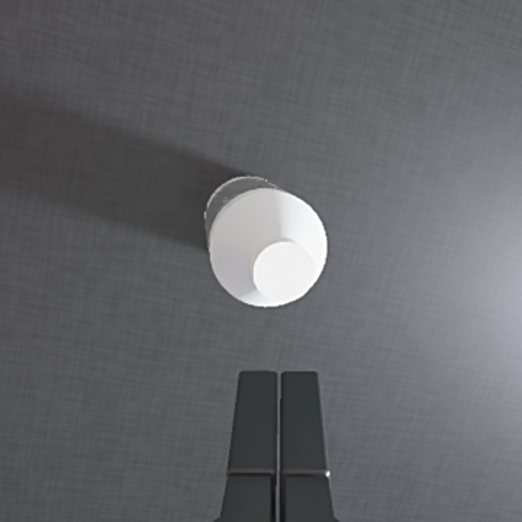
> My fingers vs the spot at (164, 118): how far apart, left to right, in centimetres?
Estimate: 8.6cm left.
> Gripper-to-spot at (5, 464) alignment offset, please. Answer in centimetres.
Slide 22.7cm left and 24.4cm down.
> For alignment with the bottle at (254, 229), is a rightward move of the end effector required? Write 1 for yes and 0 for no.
0
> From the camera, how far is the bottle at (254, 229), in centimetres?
25.9cm.
